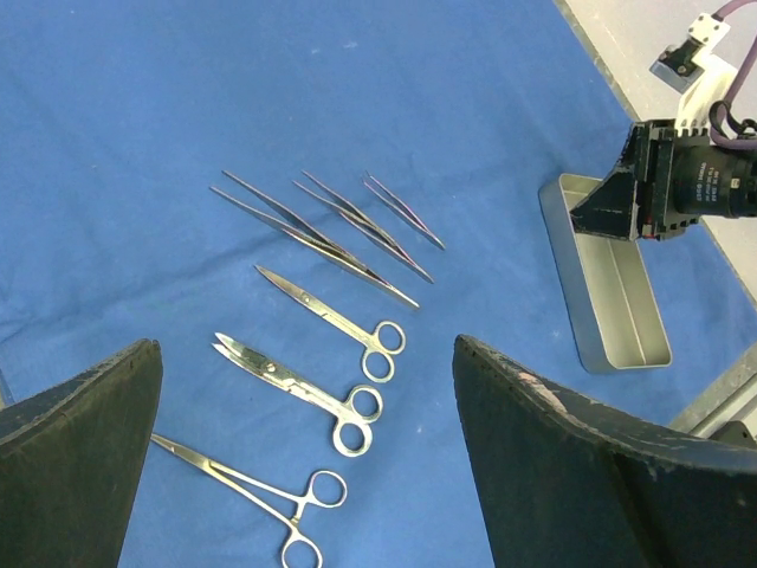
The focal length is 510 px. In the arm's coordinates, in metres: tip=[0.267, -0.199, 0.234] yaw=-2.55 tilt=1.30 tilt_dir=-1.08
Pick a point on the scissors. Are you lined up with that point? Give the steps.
Scissors: pixel (214, 468)
Spot straight below the gripper: (199, 434)
Offset right in the image ≈ 0.011 m
Offset up in the image ≈ -0.019 m
Image right, in the arm's axes = (cos(yaw), sin(yaw)) = (cos(-2.55), sin(-2.55)) = (-0.830, -0.558)
Image up, in the arm's axes = (-sin(yaw), cos(yaw)) = (0.558, -0.830)
Move = offset right · image right + offset up · image up = 0.011 · (-0.830, -0.558) + (-0.019) · (0.558, -0.830) = (-0.020, 0.010) m
Target = tip + move = (0.267, -0.199) + (-0.020, 0.010) = (0.247, -0.189) m
Length of the move = √((-0.020)² + 0.010²) = 0.022 m
Lined up (within 0.02 m)? 0.022 ≥ 0.02, so no
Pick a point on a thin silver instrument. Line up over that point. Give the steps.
Thin silver instrument: pixel (368, 340)
Spot straight below the gripper: (199, 434)
Offset right in the image ≈ 0.126 m
Offset up in the image ≈ 0.076 m
Image right, in the arm's axes = (cos(yaw), sin(yaw)) = (cos(-2.55), sin(-2.55)) = (-0.830, -0.558)
Image up, in the arm's axes = (-sin(yaw), cos(yaw)) = (0.558, -0.830)
Move = offset right · image right + offset up · image up = 0.126 · (-0.830, -0.558) + 0.076 · (0.558, -0.830) = (-0.062, -0.133) m
Target = tip + move = (0.267, -0.199) + (-0.062, -0.133) = (0.205, -0.332) m
Length of the move = √((-0.062)² + (-0.133)²) = 0.147 m
Already lined up (within 0.02 m)? 0.147 ≥ 0.02, so no
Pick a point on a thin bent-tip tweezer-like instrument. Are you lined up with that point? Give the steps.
Thin bent-tip tweezer-like instrument: pixel (343, 207)
Spot straight below the gripper: (199, 434)
Offset right in the image ≈ 0.107 m
Offset up in the image ≈ 0.190 m
Image right, in the arm's axes = (cos(yaw), sin(yaw)) = (cos(-2.55), sin(-2.55)) = (-0.830, -0.558)
Image up, in the arm's axes = (-sin(yaw), cos(yaw)) = (0.558, -0.830)
Move = offset right · image right + offset up · image up = 0.107 · (-0.830, -0.558) + 0.190 · (0.558, -0.830) = (0.017, -0.217) m
Target = tip + move = (0.267, -0.199) + (0.017, -0.217) = (0.284, -0.416) m
Length of the move = √(0.017² + (-0.217)²) = 0.218 m
Lined up (within 0.02 m)? 0.218 ≥ 0.02, so no
